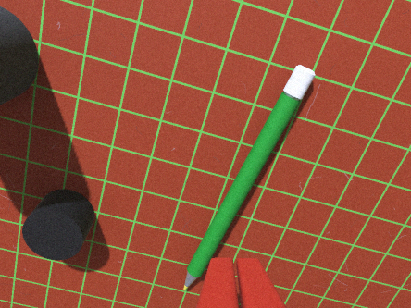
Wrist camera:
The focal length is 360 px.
Input: how far the pen at (x=250, y=169) from gripper fingers
Give it in inches. Leave out the unit.
Output: 1.8
Input: I need the approach-axis distance from the fingertips to the cap at (x=58, y=225). Give it in inches. Leave out the unit.
Output: 1.3
Input: Compared with the jaws, is the cap at (x=58, y=225) on the left or the right?
Output: left
